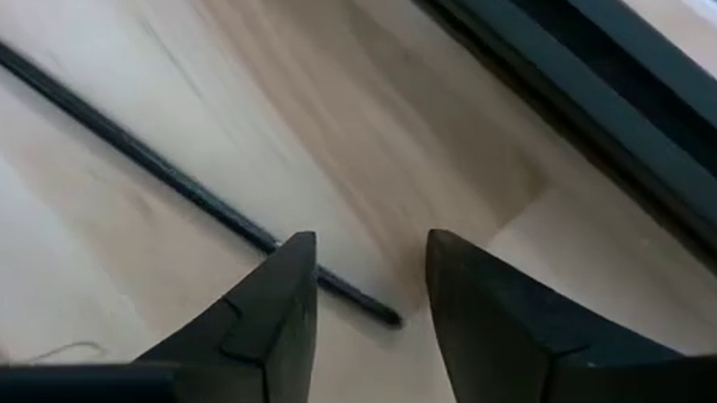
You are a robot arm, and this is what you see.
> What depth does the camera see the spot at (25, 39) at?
The camera is 12.4 cm from the spot at (25, 39).
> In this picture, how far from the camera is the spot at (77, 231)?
Close to 12.3 cm.
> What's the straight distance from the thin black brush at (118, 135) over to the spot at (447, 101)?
Close to 7.8 cm.
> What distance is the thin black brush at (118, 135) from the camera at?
I'd estimate 12.1 cm.
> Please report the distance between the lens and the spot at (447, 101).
Maybe 11.3 cm.
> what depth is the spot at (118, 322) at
Roughly 12.1 cm from the viewpoint.
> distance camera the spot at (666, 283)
The spot at (666, 283) sits about 10.8 cm away.
